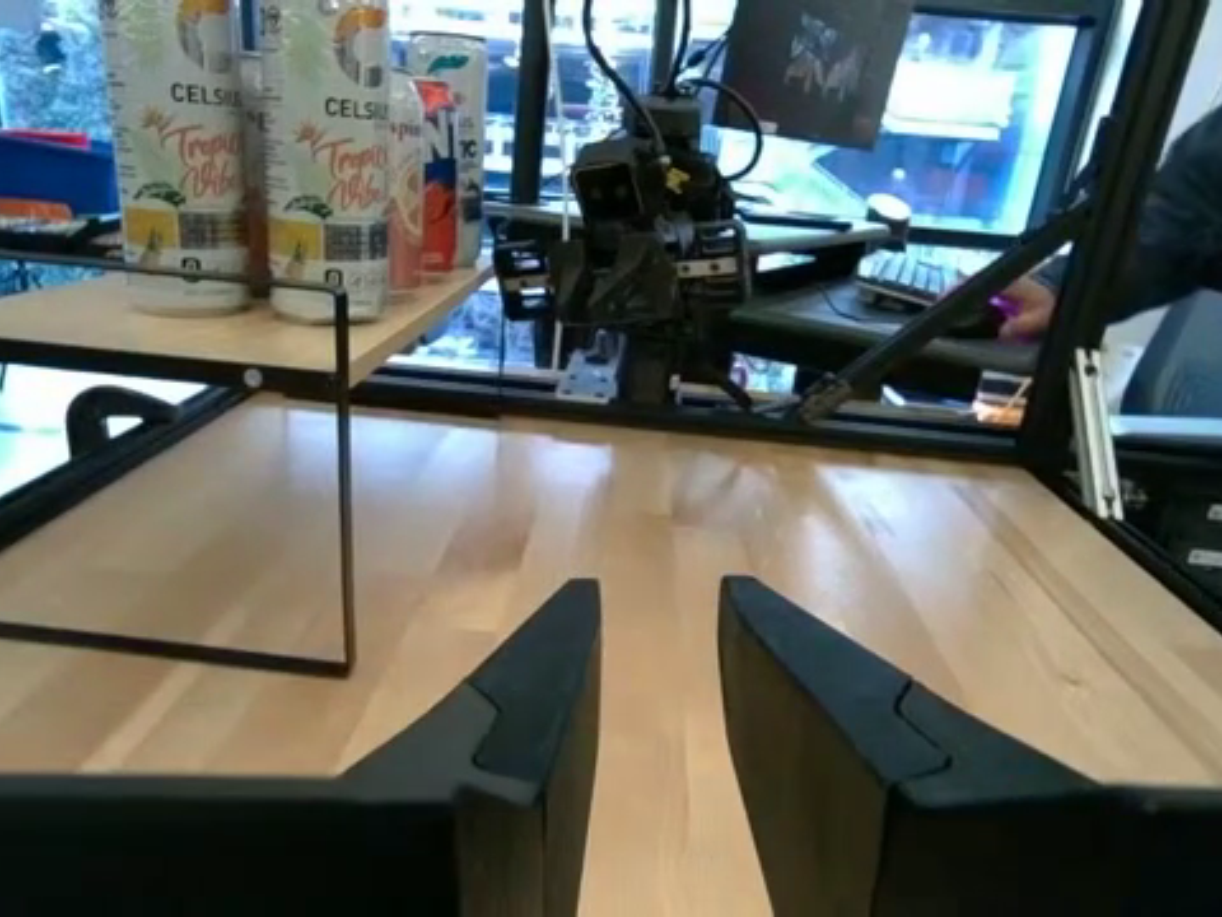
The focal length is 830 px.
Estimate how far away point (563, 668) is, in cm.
7.8
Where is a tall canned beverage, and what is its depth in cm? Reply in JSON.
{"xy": [324, 36], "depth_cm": 34.8}
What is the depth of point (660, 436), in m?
0.738
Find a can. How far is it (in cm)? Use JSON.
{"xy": [413, 276], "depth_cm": 46.3}
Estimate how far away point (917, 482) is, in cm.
68.1
